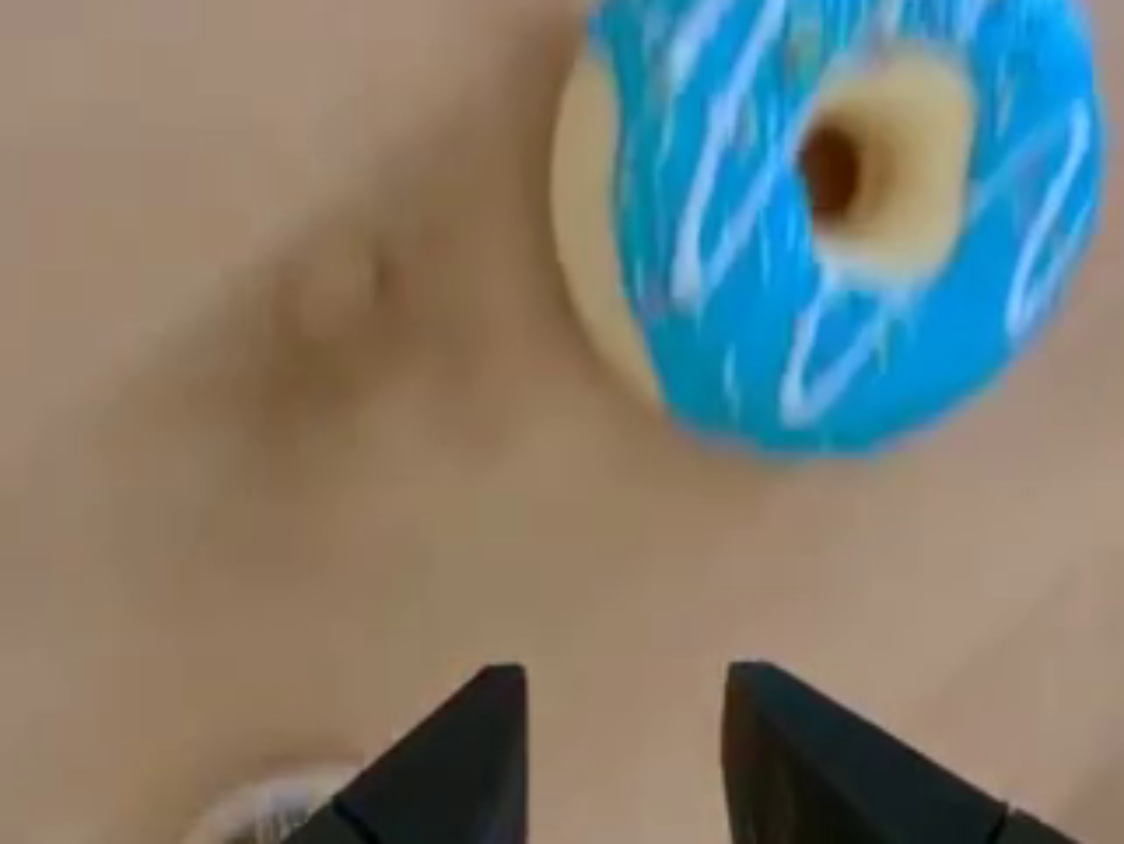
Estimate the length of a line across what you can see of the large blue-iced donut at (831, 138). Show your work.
Real size ≈ 8.0 cm
Edges: (554, 161), (1101, 161)
Size in the image = 1101 - 554 = 547 px
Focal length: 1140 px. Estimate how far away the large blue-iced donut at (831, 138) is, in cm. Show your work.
Distance from the camera = focal length * real size / size in the image = 1140 * 8.0 / 547 = 16.7 cm
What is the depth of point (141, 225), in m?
0.16
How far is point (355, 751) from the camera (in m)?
0.19
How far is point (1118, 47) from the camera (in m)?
0.20
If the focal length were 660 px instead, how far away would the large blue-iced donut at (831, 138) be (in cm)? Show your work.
Distance from the camera = focal length * real size / size in the image = 660 * 8.0 / 547 = 9.7 cm
